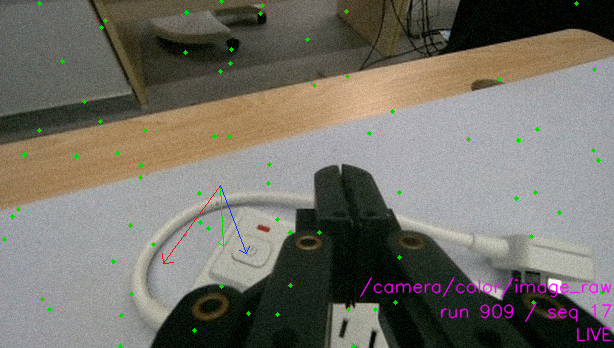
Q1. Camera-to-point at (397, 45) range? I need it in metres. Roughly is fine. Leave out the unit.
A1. 1.6

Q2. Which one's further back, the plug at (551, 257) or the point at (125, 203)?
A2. point at (125, 203)

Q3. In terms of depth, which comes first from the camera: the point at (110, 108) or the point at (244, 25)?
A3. point at (110, 108)

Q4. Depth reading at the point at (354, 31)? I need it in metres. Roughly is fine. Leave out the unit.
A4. 1.8

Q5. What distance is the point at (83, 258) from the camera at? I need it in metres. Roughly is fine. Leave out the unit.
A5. 0.2

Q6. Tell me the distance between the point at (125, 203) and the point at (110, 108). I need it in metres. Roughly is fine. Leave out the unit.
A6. 1.3

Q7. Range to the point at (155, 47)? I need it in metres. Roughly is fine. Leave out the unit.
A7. 1.7

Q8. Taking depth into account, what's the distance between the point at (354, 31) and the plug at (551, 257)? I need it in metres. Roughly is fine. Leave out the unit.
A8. 1.9

